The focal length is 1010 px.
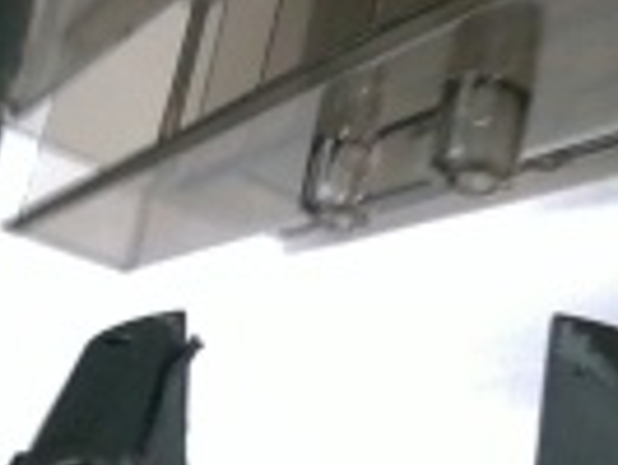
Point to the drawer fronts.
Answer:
[420,127]

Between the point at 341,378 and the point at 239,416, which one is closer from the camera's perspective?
the point at 341,378

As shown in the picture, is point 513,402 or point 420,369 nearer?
point 513,402

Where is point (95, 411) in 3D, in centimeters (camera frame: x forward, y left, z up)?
(7.9, 1.7, -1.4)

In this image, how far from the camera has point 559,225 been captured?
17.5 centimetres

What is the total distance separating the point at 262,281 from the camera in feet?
0.826

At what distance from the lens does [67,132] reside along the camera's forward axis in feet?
0.687

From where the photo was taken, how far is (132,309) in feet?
1.029

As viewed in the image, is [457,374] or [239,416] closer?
[457,374]

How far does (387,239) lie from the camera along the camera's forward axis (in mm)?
215

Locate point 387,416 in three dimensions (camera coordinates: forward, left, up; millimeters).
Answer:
(196, -15, -36)

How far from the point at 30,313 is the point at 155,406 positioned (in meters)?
0.327

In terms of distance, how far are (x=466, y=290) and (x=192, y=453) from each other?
3.88 inches

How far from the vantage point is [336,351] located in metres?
0.216

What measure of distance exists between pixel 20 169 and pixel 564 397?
406mm

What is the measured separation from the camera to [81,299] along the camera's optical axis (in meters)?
0.350

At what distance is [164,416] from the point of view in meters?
0.081
